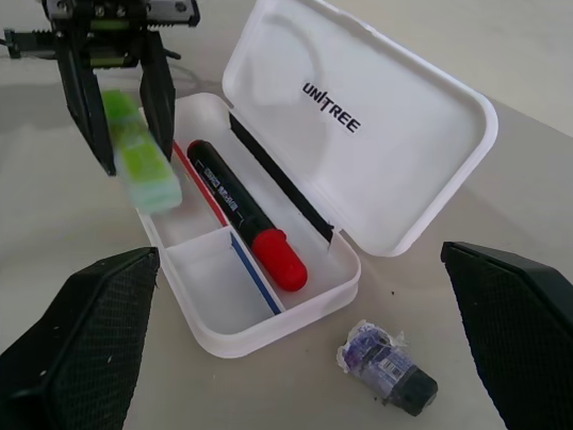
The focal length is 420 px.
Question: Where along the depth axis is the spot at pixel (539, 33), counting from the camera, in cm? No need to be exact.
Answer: 46 cm

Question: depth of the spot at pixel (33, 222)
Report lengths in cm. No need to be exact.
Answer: 24 cm

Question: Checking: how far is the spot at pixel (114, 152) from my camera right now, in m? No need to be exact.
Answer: 0.21 m

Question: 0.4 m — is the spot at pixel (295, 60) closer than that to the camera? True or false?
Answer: true

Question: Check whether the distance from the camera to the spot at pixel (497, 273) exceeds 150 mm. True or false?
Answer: false

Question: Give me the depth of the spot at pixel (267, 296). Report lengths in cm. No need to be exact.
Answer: 21 cm

